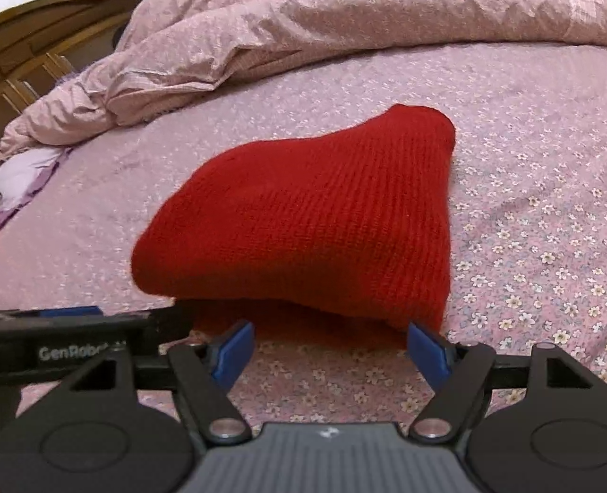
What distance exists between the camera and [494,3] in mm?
512

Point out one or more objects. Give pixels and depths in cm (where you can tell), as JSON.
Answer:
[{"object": "crumpled pink duvet", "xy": [325, 21], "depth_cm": 60.4}, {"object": "wooden headboard", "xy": [18, 46]}]

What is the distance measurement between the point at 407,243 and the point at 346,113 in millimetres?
358

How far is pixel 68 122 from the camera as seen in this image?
781 millimetres

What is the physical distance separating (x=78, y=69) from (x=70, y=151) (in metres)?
0.832

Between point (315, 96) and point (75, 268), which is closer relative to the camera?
point (75, 268)

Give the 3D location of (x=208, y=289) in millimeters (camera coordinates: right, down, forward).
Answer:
(-60, 27, 213)

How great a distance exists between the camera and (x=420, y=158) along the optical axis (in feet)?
0.798

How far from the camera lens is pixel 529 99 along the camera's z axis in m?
0.389

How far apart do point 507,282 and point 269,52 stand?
641mm

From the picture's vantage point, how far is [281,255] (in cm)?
19.1

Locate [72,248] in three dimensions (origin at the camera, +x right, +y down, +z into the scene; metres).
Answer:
(-0.345, 0.004, 0.442)

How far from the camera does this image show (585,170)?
0.270 m

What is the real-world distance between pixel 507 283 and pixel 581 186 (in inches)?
5.82

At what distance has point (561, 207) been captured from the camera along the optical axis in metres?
0.253

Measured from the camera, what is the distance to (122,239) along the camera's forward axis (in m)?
0.413

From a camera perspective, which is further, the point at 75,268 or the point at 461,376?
the point at 75,268

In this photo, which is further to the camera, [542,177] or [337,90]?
[337,90]
